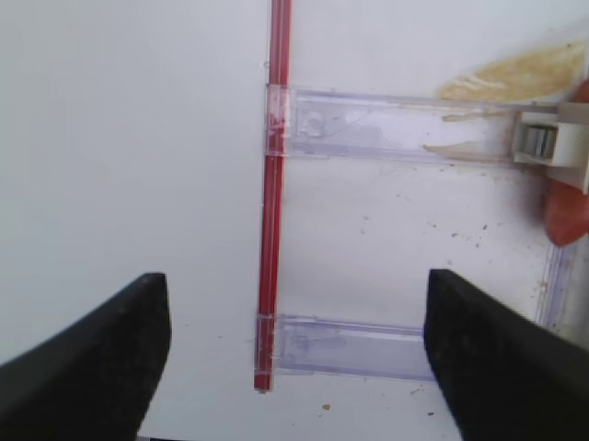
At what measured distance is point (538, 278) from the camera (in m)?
0.263

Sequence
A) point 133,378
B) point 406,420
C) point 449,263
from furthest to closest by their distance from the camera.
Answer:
1. point 406,420
2. point 449,263
3. point 133,378

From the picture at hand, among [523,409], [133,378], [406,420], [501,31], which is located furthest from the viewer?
[406,420]

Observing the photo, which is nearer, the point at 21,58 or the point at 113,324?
the point at 113,324

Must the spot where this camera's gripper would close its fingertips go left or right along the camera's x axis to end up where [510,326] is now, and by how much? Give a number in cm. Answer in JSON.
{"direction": "right", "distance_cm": 4.0}

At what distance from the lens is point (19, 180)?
26.9 centimetres

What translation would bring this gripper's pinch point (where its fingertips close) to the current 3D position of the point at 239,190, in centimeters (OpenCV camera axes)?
(-3.3, -3.3, 14.1)

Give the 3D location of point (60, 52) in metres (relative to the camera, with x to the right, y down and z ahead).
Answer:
(-0.129, -0.080, 0.249)

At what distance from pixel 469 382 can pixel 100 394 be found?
0.240 feet

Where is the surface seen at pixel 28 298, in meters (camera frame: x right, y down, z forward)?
(-0.169, 0.063, 0.288)

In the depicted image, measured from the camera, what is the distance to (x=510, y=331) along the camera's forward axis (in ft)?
0.277

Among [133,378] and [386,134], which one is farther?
[386,134]

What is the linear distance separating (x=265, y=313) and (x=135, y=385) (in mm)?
185

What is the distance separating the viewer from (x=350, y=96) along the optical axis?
0.802ft

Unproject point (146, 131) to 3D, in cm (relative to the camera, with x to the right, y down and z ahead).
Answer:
(-8.4, -3.8, 25.7)

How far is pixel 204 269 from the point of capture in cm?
27.5

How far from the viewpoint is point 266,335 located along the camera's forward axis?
0.929 ft

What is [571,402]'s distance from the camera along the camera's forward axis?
61 mm

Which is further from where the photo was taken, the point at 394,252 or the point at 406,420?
the point at 406,420

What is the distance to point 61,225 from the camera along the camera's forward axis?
0.900 ft

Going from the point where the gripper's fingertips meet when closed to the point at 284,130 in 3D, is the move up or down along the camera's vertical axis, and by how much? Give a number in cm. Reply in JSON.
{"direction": "up", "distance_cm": 6.7}

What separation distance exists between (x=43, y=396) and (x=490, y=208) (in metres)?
0.241

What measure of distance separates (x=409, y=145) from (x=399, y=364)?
5.37 inches

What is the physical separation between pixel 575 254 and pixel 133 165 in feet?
0.844

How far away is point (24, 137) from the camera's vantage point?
263mm

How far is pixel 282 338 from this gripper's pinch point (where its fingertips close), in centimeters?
17.3

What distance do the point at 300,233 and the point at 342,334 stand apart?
7.0 cm
